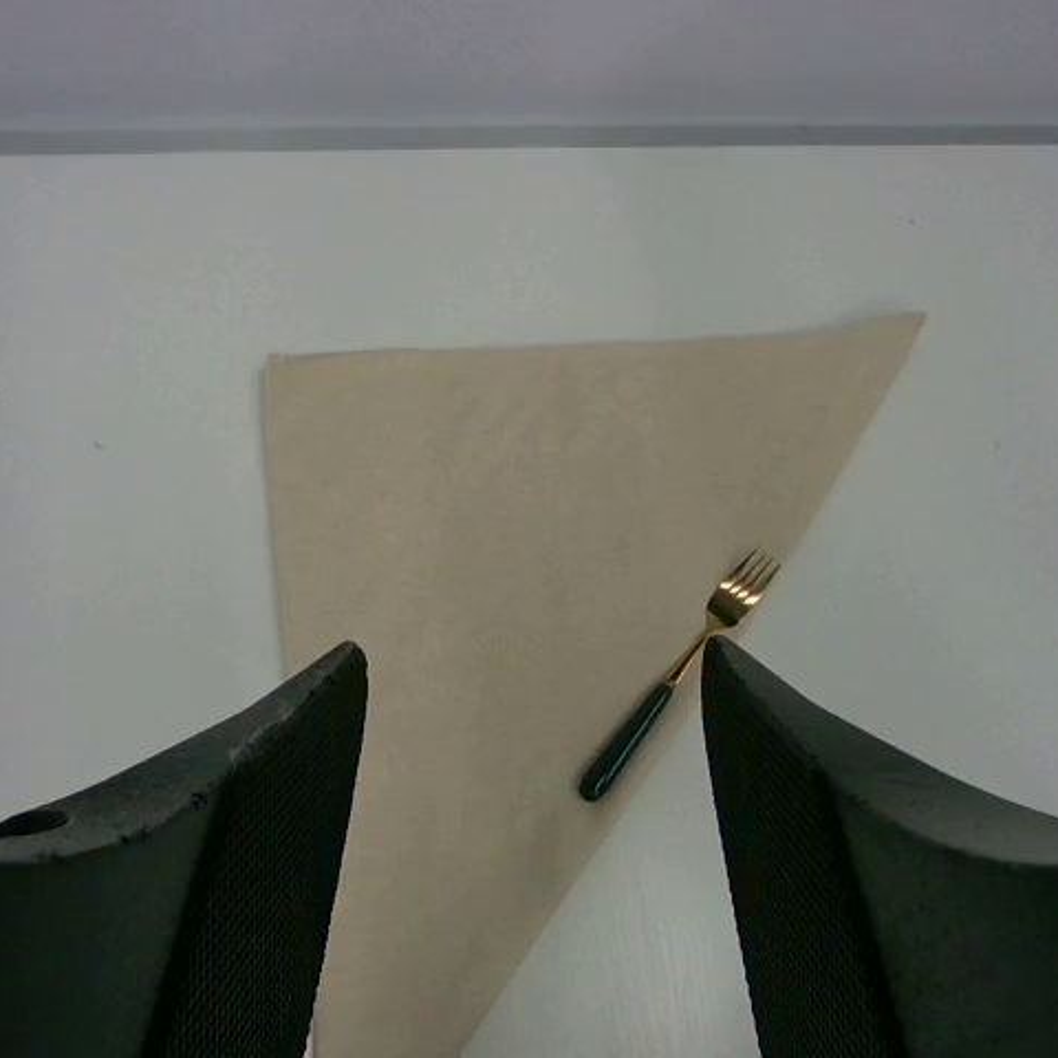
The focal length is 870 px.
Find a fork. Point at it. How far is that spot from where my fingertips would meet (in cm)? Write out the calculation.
Where the fingertips would meet: at (527, 641), depth ≈ 14.9 cm
Fork: at (737, 594), depth ≈ 56.1 cm
Ahead = object depth − fingertip depth = 56.1 − 14.9 = 41.2 cm
Right of the fingertips ≈ 13.1 cm
Down from the fingertips ≈ 2.1 cm
Straight-line distance = √(ahead² + right² + down²) = √(41.2² + 13.1² + 2.1²) = 43.3 cm
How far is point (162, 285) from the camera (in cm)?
57.7
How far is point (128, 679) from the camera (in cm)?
49.0
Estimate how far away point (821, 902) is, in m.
0.085
